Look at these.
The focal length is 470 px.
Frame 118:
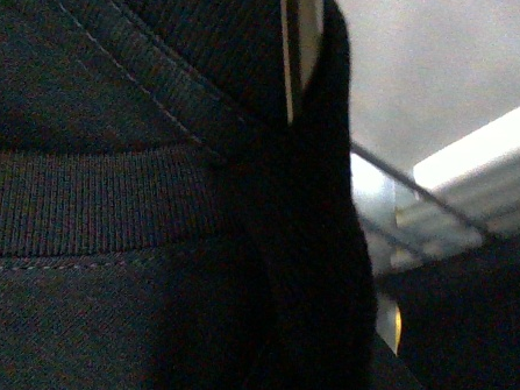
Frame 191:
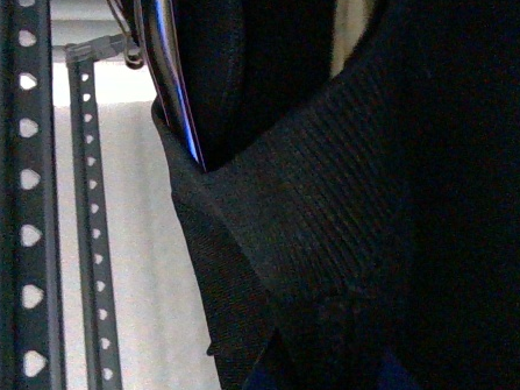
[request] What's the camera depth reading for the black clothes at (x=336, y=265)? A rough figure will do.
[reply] 63mm
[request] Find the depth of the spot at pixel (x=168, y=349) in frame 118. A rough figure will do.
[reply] 91mm
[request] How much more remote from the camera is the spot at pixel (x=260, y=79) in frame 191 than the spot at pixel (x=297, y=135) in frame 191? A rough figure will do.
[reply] 66mm
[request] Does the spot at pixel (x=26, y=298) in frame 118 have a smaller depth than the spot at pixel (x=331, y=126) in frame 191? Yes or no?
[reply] no
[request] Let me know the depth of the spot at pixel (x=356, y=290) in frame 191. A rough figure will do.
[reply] 63mm
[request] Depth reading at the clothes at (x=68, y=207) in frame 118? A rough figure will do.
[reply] 89mm
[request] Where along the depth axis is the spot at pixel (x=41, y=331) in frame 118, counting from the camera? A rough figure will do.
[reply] 91mm
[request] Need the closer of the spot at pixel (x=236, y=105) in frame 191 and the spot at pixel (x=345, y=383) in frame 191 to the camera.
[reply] the spot at pixel (x=345, y=383) in frame 191
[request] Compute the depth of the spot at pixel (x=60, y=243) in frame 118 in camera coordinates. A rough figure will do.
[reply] 87mm
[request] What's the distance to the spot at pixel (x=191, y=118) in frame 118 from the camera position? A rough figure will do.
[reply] 80mm
